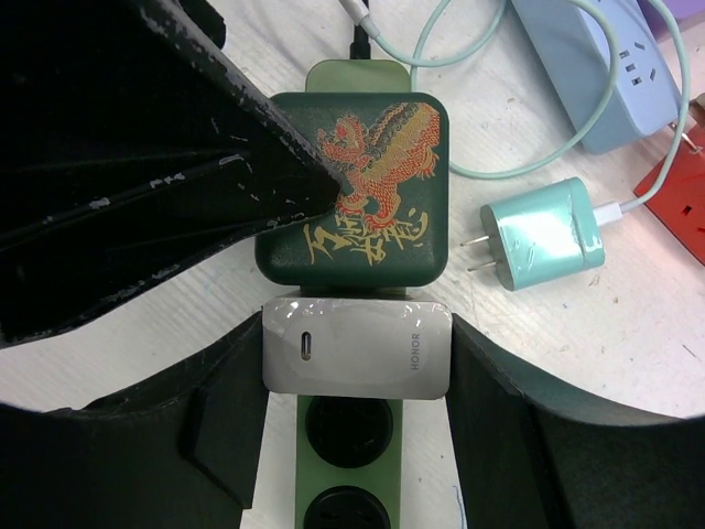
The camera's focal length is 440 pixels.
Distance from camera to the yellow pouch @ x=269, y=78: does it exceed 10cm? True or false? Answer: There isn't a yellow pouch in this view.
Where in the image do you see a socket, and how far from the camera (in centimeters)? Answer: x=350, y=431, 17.5cm
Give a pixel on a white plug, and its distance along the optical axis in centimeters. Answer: x=356, y=353, 12.4cm
